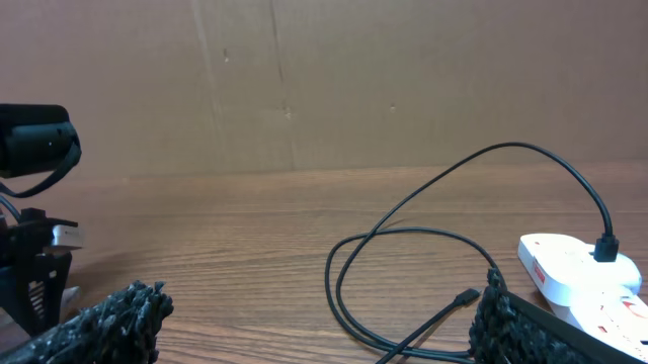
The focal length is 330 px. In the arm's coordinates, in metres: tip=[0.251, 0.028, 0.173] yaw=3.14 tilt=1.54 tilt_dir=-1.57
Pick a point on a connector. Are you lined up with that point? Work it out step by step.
Connector: at (605, 249)
Going straight down, the gripper lands: below the picture
Gap right in the picture ≈ 0.218 m
Gap up in the picture ≈ 0.142 m
Picture right, in the arm's axes = (cos(yaw), sin(yaw)) = (cos(3.14), sin(3.14)) = (-1.000, 0.002)
Picture up, in the arm's axes = (-sin(yaw), cos(yaw)) = (-0.002, -1.000)
Move = gap right × picture right + gap up × picture up = 0.218 × (-1.000, 0.002) + 0.142 × (-0.002, -1.000) = (-0.218, -0.142) m
Goal = tip + move = (0.251, 0.028) + (-0.218, -0.142) = (0.033, -0.114) m
Distance to move = √((-0.218)² + (-0.142)²) = 0.260 m
Lined up (within 0.02 m)? 0.260 ≥ 0.02, so no
